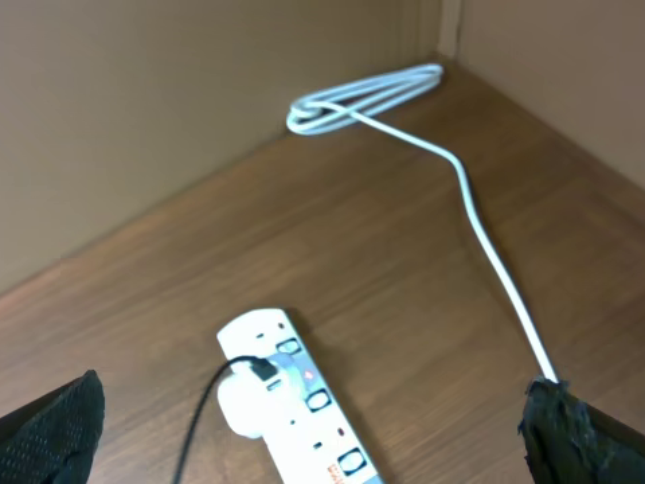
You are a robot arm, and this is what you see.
Operator: how far between the spot at (332, 266) and the spot at (484, 98)
Answer in millimeters.
Robot: About 297 millimeters.
Operator: how far between the spot at (460, 71) and the spot at (120, 348)
Answer in millimeters.
Robot: About 533 millimeters.
Operator: how far between the spot at (581, 316) and the spot at (23, 373)
Answer in millimeters.
Robot: About 549 millimeters.
Operator: Please tell me whether the spot at (120, 348) or the spot at (484, 98) is farther from the camera.
Robot: The spot at (484, 98).
Operator: What distance separates the spot at (164, 445) from the camera, in millimeters?
Robot: About 384 millimeters.
Operator: Ranking the spot at (332, 266) and the spot at (460, 71) by distance from the camera, which comes out farther?
Robot: The spot at (460, 71).
Operator: From this vantage point, how far off is the spot at (23, 373), in millimeters?
Robot: About 445 millimeters.
